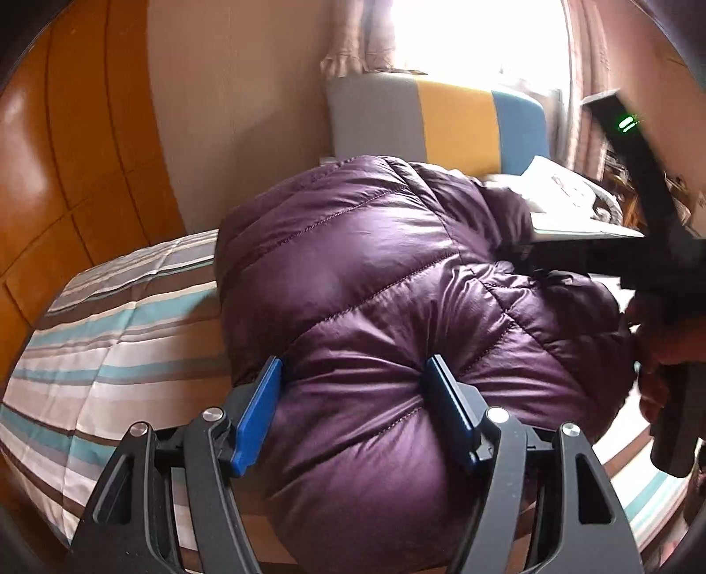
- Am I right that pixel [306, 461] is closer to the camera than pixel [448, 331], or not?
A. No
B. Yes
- B.
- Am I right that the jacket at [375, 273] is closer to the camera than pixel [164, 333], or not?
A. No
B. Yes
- B.
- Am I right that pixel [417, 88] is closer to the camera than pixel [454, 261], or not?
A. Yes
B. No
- B.
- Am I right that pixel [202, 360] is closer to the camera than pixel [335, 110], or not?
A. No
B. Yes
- B.
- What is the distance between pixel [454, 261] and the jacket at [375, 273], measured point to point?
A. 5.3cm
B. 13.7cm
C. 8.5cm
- A.
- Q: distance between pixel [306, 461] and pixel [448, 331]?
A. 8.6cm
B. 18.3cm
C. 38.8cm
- A.
